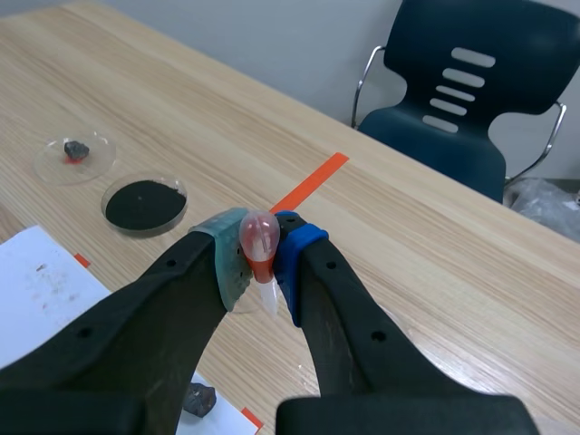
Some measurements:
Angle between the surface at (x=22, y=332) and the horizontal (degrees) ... 1°
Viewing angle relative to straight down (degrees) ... 40°
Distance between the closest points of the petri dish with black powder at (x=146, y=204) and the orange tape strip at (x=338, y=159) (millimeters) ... 94 millimeters
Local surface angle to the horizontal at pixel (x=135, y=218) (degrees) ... 4°
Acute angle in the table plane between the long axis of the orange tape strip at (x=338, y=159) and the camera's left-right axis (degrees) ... 52°
